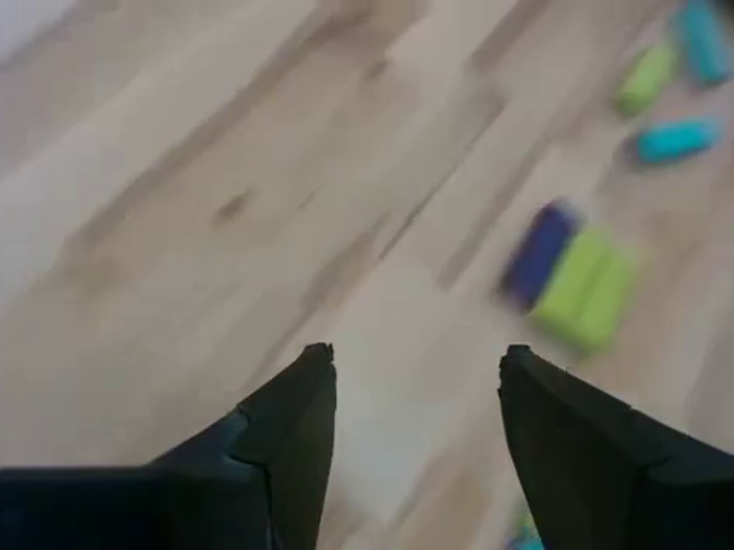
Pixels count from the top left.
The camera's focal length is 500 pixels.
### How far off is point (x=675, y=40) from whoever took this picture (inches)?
17.3 in

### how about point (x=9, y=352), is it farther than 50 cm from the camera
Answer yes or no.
No

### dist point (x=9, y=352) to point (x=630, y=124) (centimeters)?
43.9 cm

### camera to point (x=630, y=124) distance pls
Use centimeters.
39.1 cm

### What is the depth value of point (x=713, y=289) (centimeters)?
36.4 cm

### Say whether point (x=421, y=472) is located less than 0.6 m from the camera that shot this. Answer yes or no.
Yes

